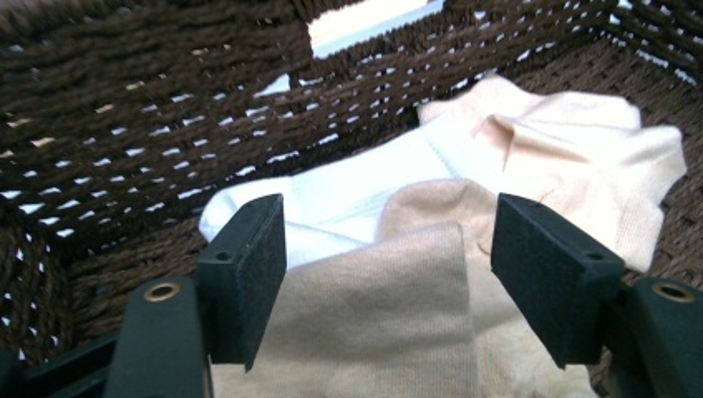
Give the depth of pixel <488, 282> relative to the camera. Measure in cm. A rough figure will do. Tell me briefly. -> Somewhere near 14 cm.
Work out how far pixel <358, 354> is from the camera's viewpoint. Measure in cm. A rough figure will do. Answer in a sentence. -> The depth is 12 cm.
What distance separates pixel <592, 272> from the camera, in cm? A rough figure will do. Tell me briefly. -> Roughly 7 cm from the viewpoint.
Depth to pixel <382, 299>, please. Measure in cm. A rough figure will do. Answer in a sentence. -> The camera is 11 cm from pixel <382, 299>.
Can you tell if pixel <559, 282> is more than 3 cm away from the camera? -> Yes
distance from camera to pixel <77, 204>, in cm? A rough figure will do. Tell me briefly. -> Somewhere near 17 cm.
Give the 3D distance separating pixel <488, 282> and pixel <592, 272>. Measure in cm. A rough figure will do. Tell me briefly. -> Just about 8 cm.
